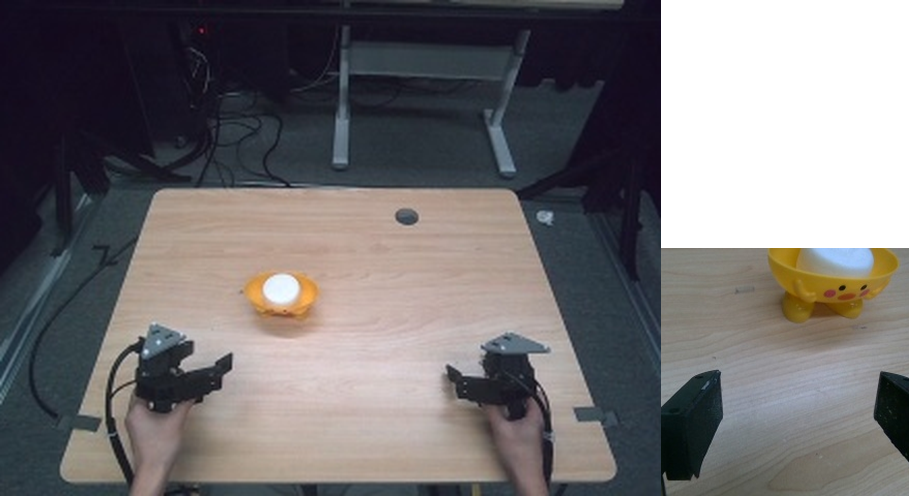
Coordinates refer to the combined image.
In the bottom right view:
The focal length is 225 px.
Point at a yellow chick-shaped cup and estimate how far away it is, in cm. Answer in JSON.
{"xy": [834, 279], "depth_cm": 17.5}
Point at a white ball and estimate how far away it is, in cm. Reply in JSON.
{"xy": [837, 261], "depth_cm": 17.8}
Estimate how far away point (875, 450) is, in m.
0.163
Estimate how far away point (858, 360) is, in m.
0.209
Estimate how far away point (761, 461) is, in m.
0.146
